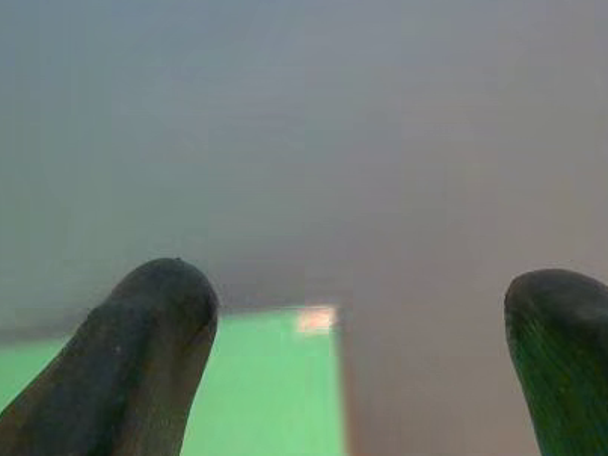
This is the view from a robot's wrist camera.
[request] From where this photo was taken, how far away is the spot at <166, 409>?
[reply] 0.078m
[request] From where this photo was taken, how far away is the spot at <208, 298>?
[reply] 0.099m
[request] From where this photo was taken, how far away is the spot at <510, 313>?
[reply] 0.100m
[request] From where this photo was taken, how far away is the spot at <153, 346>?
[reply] 0.073m
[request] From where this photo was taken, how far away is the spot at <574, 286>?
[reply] 0.087m
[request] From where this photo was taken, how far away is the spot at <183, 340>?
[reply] 0.085m
